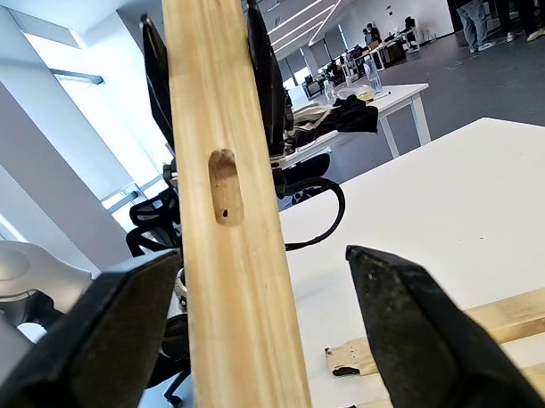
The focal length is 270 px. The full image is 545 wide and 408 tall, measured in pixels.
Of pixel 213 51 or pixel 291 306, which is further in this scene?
pixel 213 51

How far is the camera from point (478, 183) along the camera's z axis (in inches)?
19.24

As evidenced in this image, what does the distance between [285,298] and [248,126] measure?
71 mm

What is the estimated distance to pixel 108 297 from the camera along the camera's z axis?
0.061 meters

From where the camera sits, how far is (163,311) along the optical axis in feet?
0.266

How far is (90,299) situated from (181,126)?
0.077 m

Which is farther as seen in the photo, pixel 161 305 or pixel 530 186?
pixel 530 186

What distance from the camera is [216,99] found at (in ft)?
0.395

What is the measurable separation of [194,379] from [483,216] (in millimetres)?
482

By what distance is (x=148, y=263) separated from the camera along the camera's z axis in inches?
3.01

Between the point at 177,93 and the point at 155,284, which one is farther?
the point at 177,93

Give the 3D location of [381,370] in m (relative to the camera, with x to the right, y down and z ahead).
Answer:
(0.032, 0.049, 0.076)

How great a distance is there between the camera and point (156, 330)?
7.7 cm

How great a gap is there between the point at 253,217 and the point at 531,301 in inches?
12.48

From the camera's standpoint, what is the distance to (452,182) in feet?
1.740

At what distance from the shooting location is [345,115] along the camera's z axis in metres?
1.274

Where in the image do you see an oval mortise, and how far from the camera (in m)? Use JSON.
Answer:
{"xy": [226, 184], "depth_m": 0.111}

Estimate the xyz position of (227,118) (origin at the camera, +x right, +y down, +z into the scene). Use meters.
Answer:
(-0.019, -0.036, 0.117)
